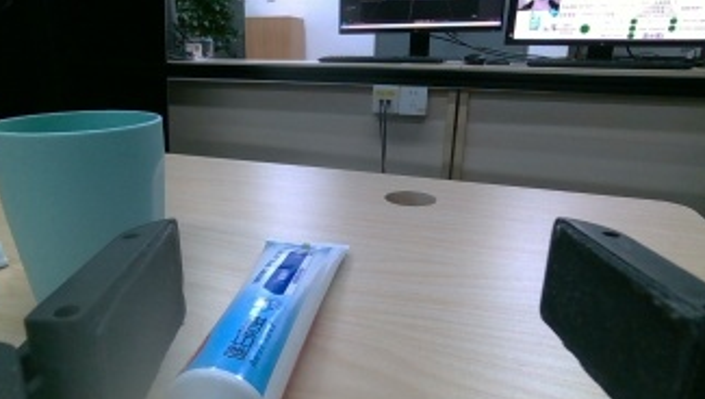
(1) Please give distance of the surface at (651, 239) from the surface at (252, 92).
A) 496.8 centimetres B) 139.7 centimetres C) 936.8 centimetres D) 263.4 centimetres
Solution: B) 139.7 centimetres
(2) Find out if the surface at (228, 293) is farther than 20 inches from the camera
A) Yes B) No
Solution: B) No
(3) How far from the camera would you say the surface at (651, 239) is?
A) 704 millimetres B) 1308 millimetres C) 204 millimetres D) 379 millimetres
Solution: D) 379 millimetres
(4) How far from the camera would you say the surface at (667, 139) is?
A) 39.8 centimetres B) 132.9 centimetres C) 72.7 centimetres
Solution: B) 132.9 centimetres
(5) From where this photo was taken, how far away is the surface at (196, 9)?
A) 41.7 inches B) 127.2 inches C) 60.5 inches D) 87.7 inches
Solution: D) 87.7 inches
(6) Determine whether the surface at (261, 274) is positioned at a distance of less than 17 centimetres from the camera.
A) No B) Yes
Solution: A) No
